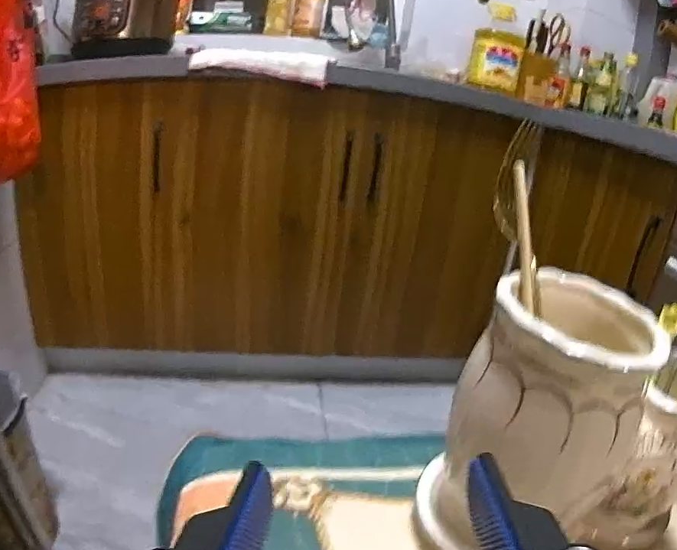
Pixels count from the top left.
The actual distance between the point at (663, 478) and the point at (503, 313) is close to 5.4 inches.
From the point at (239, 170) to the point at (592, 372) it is 35.7 inches.
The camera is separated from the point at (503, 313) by 7.2 inches.
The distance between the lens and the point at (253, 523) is 3.6 inches.
